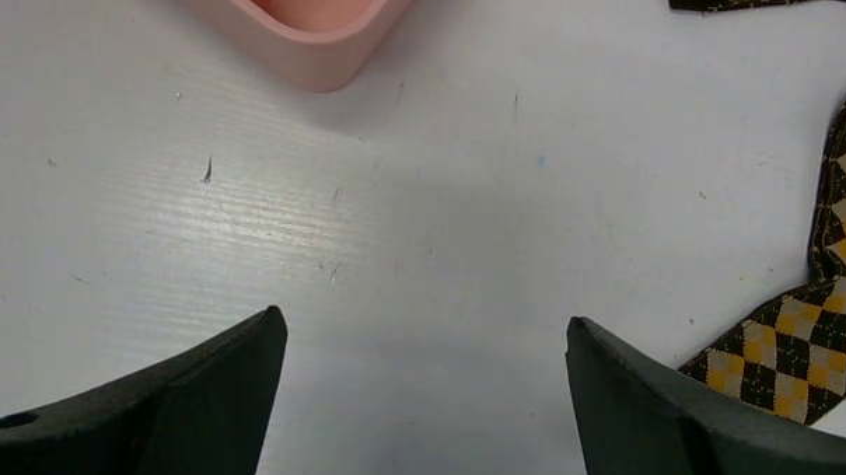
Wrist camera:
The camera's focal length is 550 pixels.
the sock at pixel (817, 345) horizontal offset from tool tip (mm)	right by 228
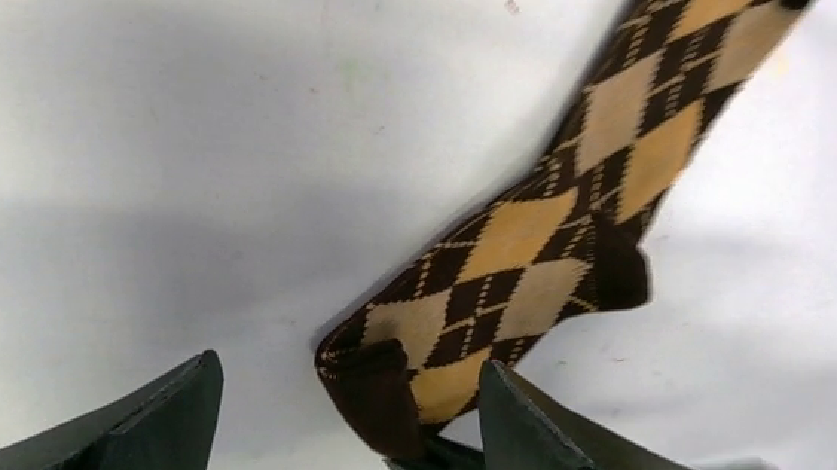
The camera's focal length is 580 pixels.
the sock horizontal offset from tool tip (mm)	right by 79
